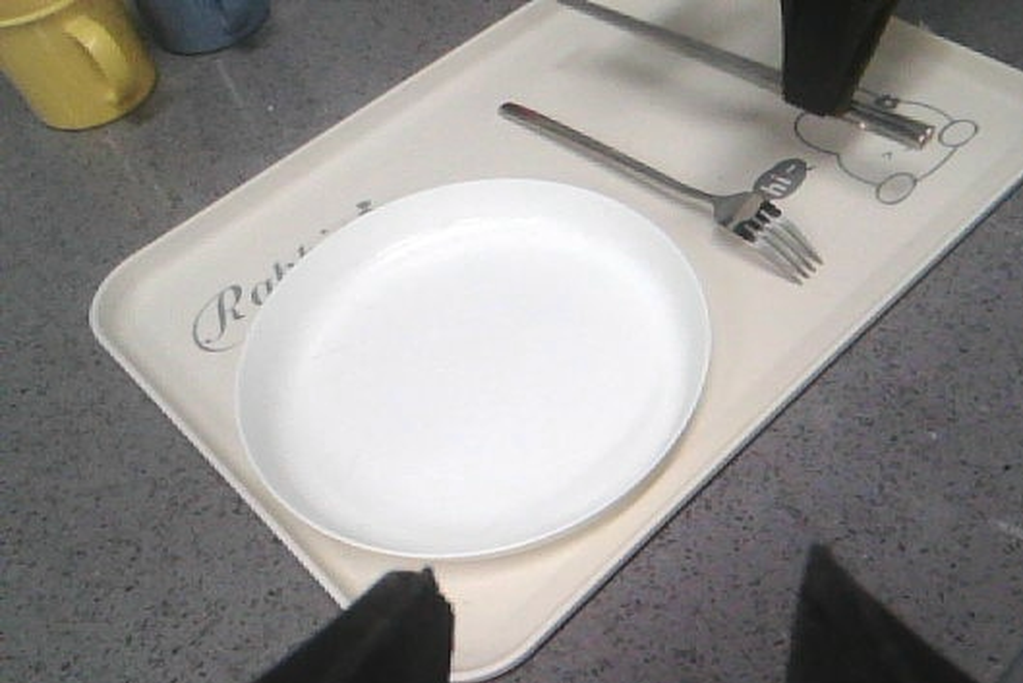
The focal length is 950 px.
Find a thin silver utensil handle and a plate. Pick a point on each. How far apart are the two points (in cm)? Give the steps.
Thin silver utensil handle: at (513, 111), depth ≈ 47.3 cm
Plate: at (474, 368), depth ≈ 38.0 cm
Difference in the image plane ≈ 13.3 cm
Depth difference = 47.3 - 38.0 = 9.3 cm
Distance = √(difference in the image plane² + depth difference²) = √(13.3² + 9.3²) = 16.2 cm
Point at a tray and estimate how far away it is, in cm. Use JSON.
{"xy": [878, 204], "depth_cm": 41.5}
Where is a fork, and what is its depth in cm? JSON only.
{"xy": [745, 213], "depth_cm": 39.8}
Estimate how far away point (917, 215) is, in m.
0.410
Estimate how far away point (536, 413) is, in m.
0.364
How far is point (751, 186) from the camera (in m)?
0.430
